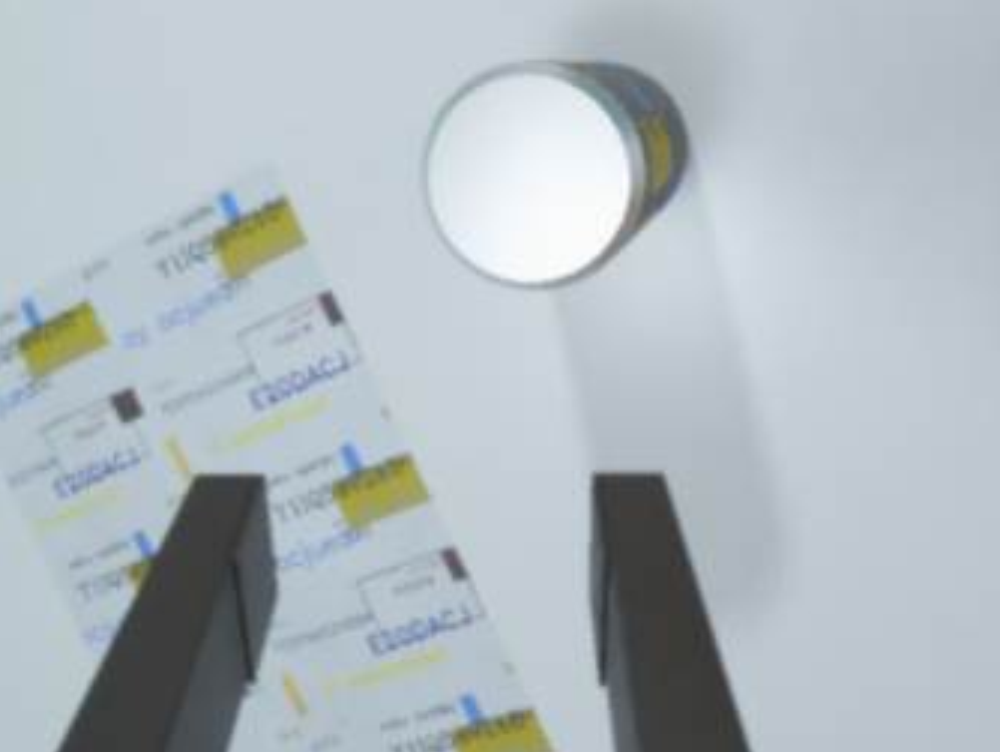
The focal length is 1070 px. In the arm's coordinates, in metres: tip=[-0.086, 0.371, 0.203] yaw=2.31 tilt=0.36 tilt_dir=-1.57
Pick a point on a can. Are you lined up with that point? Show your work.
Can: at (549, 169)
Spot straight below the gripper: (676, 229)
Gap right in the picture ≈ -0.022 m
Gap up in the picture ≈ 0.034 m
Picture right, in the arm's axes = (cos(yaw), sin(yaw)) = (cos(2.31), sin(2.31)) = (-0.674, 0.739)
Picture up, in the arm's axes = (-sin(yaw), cos(yaw)) = (-0.739, -0.674)
Move = gap right * picture right + gap up * picture up = -0.022 * (-0.674, 0.739) + 0.034 * (-0.739, -0.674) = (-0.010, -0.039) m
Target = tip + move = (-0.086, 0.371) + (-0.010, -0.039) = (-0.096, 0.332) m
Length of the move = sqrt((-0.010)^2 + (-0.039)^2) = 0.040 m
Lined up (within 0.02 m)? 0.040 >= 0.02, so no
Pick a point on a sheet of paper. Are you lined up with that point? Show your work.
Sheet of paper: at (354, 513)
Spot straight below the gripper: (676, 229)
Gap right in the picture ≈ -0.140 m
Gap up in the picture ≈ -0.131 m
Picture right, in the arm's axes = (cos(yaw), sin(yaw)) = (cos(2.31), sin(2.31)) = (-0.674, 0.739)
Picture up, in the arm's axes = (-sin(yaw), cos(yaw)) = (-0.739, -0.674)
Move = gap right * picture right + gap up * picture up = -0.140 * (-0.674, 0.739) + (-0.131) * (-0.739, -0.674) = (0.191, -0.015) m
Target = tip + move = (-0.086, 0.371) + (0.191, -0.015) = (0.105, 0.356) m
Length of the move = sqrt(0.191^2 + (-0.015)^2) = 0.192 m
Lined up (within 0.02 m)? 0.192 >= 0.02, so no
